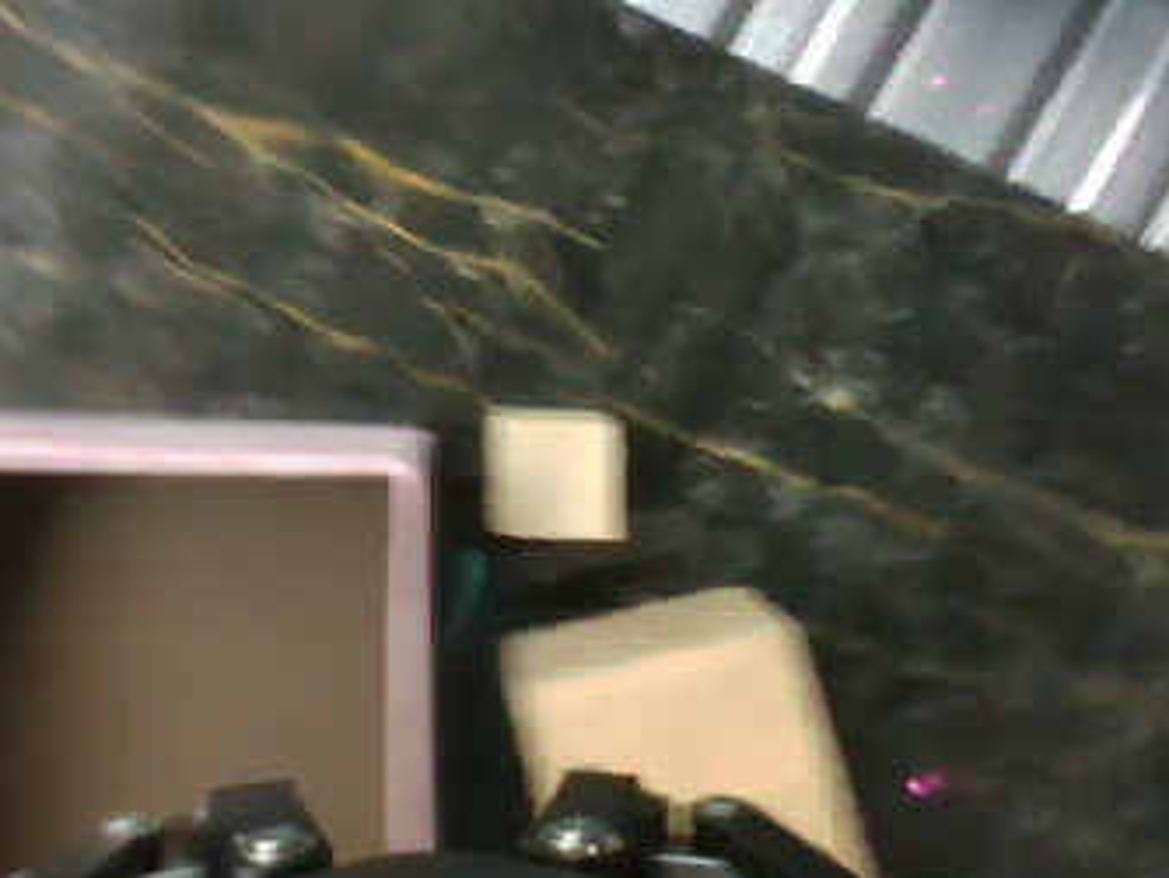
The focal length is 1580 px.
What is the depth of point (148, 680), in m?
0.435
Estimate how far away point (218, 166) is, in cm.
43.1
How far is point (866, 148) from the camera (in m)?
0.429
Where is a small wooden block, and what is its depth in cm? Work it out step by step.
Pixel: (551, 445)
Opposite edges: (488, 475), (624, 475)
Span in the image = 624 − 488 = 136 px
Actual span ≈ 3.4 cm
Depth = focal length × actual span ÷ span in the image = 1580 × 3.4 ÷ 136 = 39.5 cm
